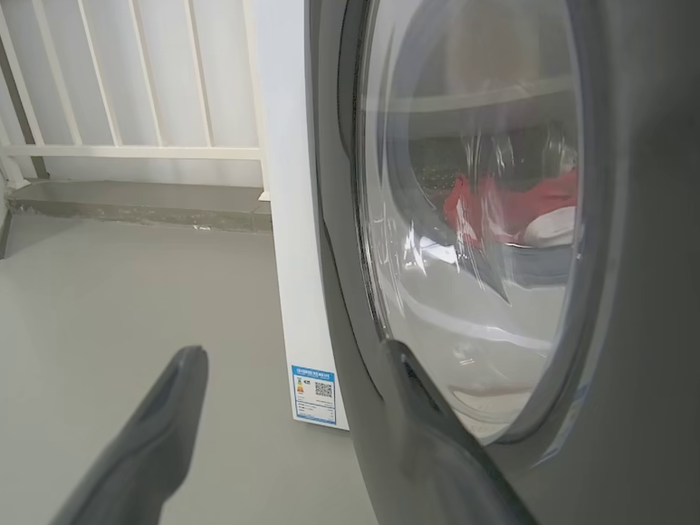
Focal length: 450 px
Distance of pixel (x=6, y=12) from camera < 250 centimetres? yes
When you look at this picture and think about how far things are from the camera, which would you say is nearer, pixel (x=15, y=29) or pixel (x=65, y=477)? pixel (x=65, y=477)
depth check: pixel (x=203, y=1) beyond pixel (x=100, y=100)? no
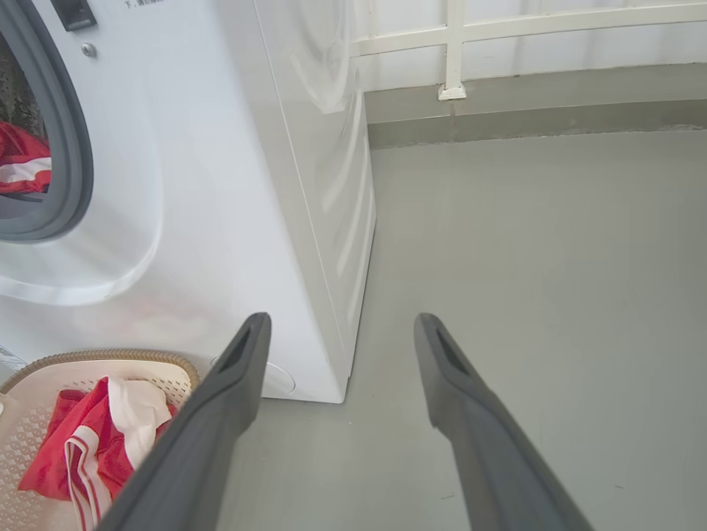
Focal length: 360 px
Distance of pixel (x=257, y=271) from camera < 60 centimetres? yes
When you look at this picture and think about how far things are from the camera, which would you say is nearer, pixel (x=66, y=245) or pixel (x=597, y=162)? pixel (x=66, y=245)
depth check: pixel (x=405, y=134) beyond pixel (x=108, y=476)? yes
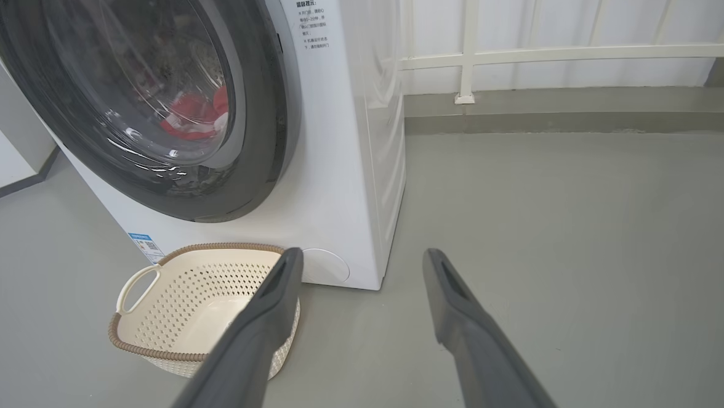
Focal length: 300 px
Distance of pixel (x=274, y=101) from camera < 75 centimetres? yes
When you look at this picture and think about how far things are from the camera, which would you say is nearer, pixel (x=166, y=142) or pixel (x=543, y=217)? pixel (x=166, y=142)
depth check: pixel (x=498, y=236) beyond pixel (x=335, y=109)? yes
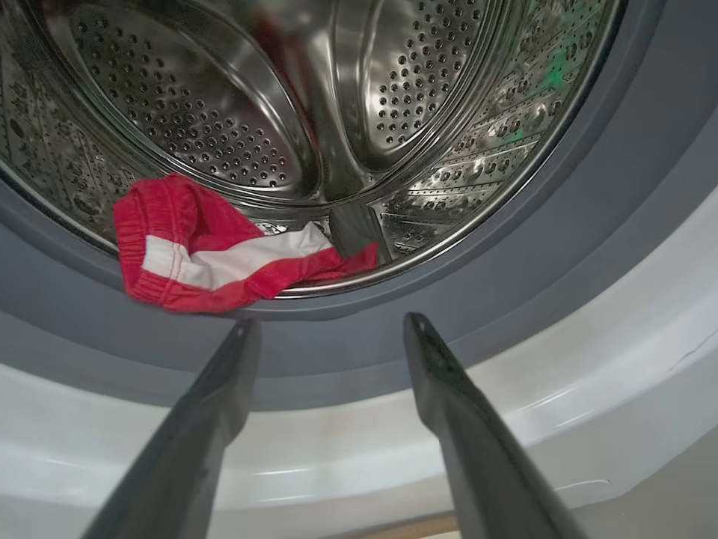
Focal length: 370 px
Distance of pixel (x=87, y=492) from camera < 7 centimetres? no
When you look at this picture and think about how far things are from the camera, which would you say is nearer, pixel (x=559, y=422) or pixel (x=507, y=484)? pixel (x=507, y=484)
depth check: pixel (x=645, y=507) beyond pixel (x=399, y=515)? yes
